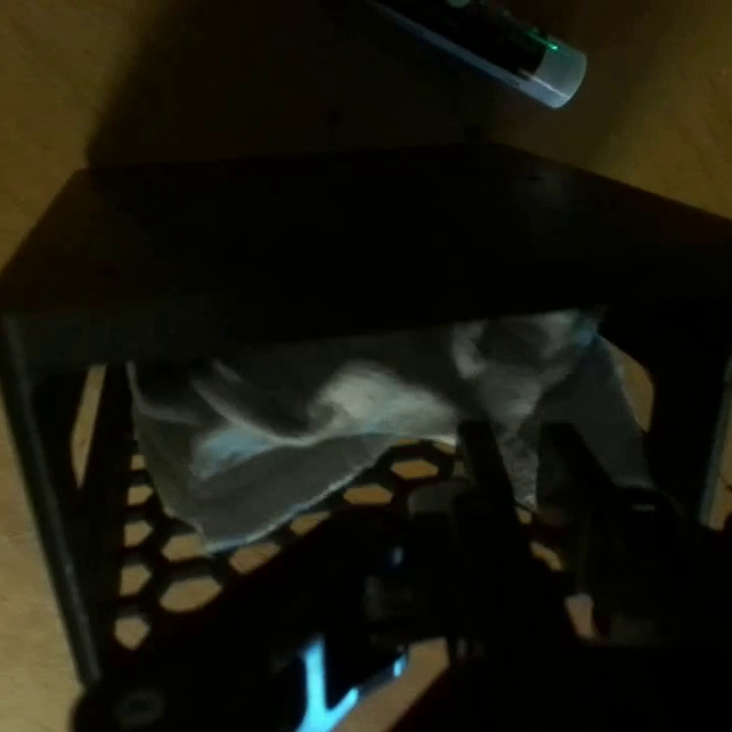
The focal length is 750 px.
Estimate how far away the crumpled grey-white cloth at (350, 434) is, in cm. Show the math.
Real span ≈ 11.0 cm
Endpoints: (147, 461), (628, 399)
Apparent span = √((628 − 147)² + (461 − 399)²) = 485 px
Distance = focal length × real span / apparent span = 750 × 11.0 / 485 = 17.0 cm
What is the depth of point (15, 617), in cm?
28.4
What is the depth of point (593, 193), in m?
0.173
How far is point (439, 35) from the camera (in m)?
0.222
